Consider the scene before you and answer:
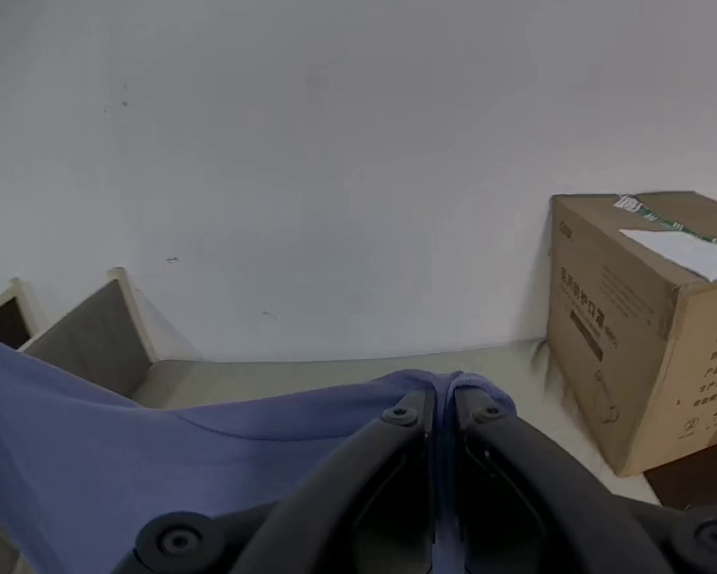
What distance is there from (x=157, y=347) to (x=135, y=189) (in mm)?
619

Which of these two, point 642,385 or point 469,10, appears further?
point 469,10

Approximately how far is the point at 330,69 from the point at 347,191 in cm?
34.3

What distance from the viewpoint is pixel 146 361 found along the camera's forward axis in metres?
1.34

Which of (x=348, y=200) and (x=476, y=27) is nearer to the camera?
(x=476, y=27)

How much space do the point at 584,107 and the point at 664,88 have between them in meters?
0.30

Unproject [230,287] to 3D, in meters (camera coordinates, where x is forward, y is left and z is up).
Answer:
(1.217, 0.433, -0.009)

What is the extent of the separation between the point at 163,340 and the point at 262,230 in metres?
0.68

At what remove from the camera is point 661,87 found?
0.71 metres

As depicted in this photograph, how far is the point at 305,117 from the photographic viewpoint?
0.95 meters

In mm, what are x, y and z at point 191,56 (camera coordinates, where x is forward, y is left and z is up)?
(912, 547, 647)

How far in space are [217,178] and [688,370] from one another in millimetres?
1271

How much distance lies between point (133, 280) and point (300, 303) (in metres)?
0.69

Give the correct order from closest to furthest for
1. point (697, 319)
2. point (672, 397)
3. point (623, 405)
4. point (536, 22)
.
point (697, 319)
point (672, 397)
point (623, 405)
point (536, 22)

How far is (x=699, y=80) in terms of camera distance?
66.0 centimetres

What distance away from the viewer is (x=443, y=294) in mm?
1115

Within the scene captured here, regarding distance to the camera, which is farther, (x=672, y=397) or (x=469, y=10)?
(x=469, y=10)

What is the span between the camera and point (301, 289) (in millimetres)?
1179

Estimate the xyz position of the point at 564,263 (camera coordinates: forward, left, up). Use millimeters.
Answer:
(908, -567, 54)

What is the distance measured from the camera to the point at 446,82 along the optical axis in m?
0.84

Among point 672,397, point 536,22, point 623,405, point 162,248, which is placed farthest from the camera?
point 162,248

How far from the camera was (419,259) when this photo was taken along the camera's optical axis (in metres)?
1.08

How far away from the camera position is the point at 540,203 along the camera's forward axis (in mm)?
948
